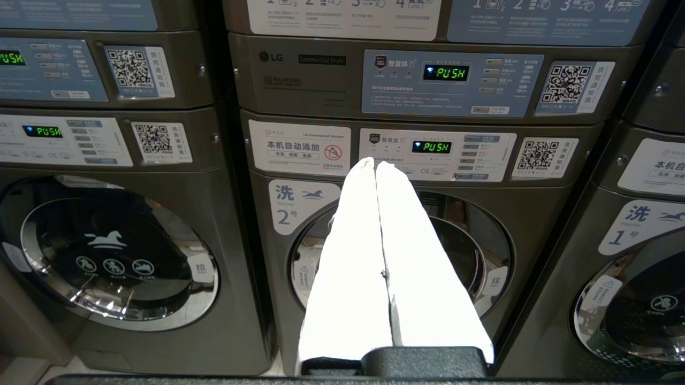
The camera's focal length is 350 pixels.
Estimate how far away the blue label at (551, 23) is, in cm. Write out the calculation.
Physical size: about 28.3 cm
Endpoints: (449, 23), (639, 23)
Apparent size = 639 - 449 = 190 px
Distance from the camera = focal length * physical size / apparent size = 350 * 28.3 / 190 = 52.1 cm
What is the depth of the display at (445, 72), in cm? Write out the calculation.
Physical size: about 7.1 cm
Endpoints: (423, 72), (468, 73)
Apparent size = sqrt((468 - 423)^2 + (73 - 72)^2) = 45 px
Distance from the camera = focal length * physical size / apparent size = 350 * 7.1 / 45 = 55.2 cm
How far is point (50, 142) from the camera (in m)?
0.672
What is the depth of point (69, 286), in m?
0.962
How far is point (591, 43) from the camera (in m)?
0.534
